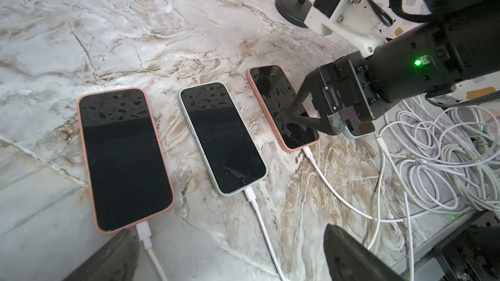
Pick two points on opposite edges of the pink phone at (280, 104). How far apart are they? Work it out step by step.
Real size ≈ 14.3 cm
Edges: (260, 66), (303, 147)
Apparent size = √((303 - 260)² + (147 - 66)²) = 92 px
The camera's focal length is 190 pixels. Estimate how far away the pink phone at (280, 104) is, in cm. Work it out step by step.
Distance from the camera = focal length · real size / apparent size = 190 · 14.3 / 92 = 29.5 cm
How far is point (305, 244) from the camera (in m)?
0.234
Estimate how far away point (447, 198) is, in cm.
34.5
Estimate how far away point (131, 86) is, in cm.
25.4
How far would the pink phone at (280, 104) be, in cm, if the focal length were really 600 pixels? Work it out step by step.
Distance from the camera = focal length · real size / apparent size = 600 · 14.3 / 92 = 93.3 cm
